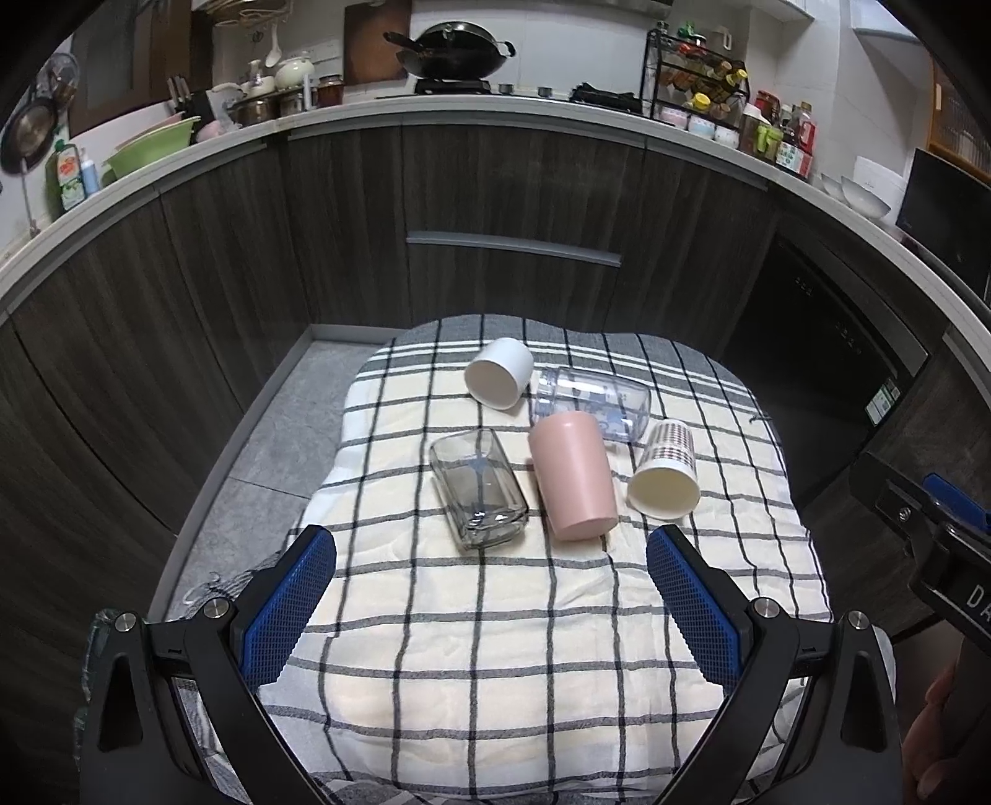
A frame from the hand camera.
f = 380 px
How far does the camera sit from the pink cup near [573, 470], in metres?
Roughly 0.330 metres from the viewpoint.
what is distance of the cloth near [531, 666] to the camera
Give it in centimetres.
Close to 26.3 centimetres.
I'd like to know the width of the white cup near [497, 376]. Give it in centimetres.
Around 6.4 centimetres, I'd say.
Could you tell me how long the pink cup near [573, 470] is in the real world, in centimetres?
That's around 12.0 centimetres.
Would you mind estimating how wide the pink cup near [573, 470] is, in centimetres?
About 6.7 centimetres, judging by the image.
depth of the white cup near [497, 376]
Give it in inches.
About 16.5 inches from the camera.
